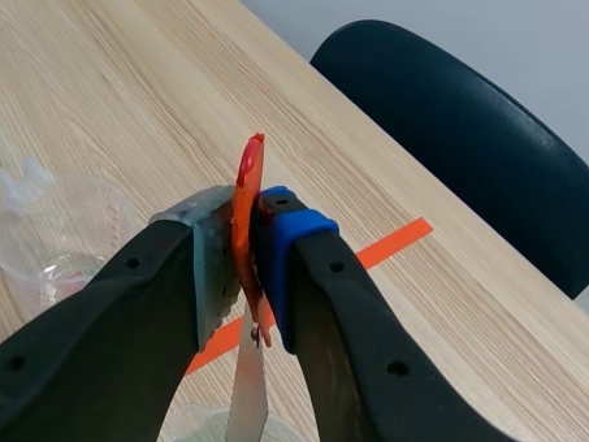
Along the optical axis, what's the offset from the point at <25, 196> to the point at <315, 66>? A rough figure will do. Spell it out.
thirty-three centimetres

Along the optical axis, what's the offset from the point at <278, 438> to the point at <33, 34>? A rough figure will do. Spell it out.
twenty-three centimetres

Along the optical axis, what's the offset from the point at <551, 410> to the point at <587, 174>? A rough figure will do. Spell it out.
ten centimetres

